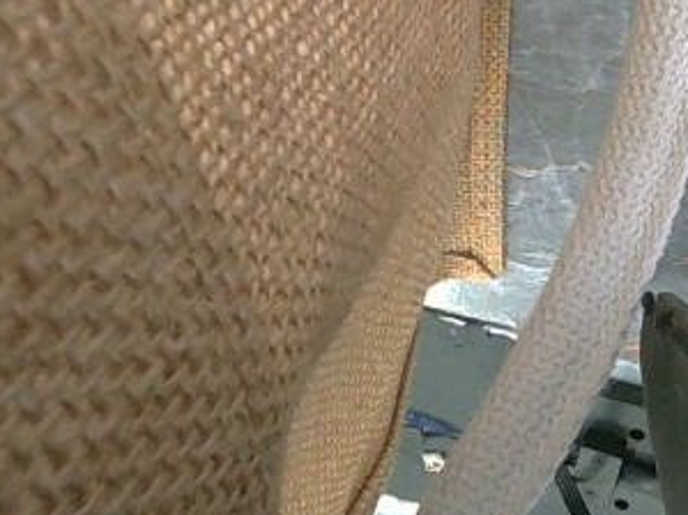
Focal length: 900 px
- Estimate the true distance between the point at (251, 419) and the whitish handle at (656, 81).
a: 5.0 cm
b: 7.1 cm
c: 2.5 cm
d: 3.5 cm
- b
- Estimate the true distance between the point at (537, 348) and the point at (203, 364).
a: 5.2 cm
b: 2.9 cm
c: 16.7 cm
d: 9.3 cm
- a
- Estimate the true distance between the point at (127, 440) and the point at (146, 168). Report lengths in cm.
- 2.0 cm
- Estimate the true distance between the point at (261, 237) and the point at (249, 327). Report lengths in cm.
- 0.9 cm
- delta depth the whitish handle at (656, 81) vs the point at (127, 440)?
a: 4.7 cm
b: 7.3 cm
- a
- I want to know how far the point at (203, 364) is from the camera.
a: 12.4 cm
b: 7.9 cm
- b
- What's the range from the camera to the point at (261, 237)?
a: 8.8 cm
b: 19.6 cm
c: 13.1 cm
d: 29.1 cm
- a
